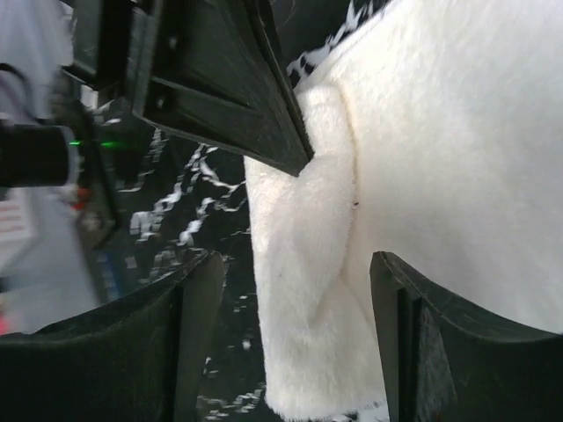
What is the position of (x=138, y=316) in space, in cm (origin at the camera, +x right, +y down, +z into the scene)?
(-3.0, 2.3, 8.4)

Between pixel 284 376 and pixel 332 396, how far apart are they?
0.083ft

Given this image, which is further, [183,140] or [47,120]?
[47,120]

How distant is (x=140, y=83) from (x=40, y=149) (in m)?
0.279

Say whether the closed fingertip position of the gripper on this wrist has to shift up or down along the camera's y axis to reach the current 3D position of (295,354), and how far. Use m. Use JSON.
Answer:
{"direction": "down", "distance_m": 0.050}

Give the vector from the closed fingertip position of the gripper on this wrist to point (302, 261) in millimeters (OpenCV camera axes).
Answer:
(4, 5, 33)

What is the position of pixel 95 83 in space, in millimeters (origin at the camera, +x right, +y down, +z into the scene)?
(-74, -51, 160)

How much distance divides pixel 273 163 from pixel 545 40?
0.125 metres

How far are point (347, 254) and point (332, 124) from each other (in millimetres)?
67

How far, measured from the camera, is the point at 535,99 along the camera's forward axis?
138mm

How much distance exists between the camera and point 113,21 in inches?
5.92

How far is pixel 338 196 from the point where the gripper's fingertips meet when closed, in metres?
0.050

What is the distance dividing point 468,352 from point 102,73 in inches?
6.45

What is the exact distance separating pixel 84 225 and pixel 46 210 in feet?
0.475

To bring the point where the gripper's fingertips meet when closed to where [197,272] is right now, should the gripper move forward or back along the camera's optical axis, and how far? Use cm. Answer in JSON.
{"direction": "back", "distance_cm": 2.8}

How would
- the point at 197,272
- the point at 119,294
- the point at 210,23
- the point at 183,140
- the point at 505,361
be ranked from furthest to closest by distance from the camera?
1. the point at 119,294
2. the point at 183,140
3. the point at 210,23
4. the point at 197,272
5. the point at 505,361

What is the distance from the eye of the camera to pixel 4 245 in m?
0.568

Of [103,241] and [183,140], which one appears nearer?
[183,140]

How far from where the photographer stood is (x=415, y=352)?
9.0cm

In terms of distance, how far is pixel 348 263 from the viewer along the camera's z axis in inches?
7.82

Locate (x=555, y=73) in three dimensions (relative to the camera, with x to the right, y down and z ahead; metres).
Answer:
(0.102, -0.051, 0.132)

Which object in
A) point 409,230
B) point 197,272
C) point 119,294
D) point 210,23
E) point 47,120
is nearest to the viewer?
point 197,272

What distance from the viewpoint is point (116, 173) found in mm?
384

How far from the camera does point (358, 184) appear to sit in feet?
0.628

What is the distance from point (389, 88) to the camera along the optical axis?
174 mm

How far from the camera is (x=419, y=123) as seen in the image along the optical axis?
0.552 ft
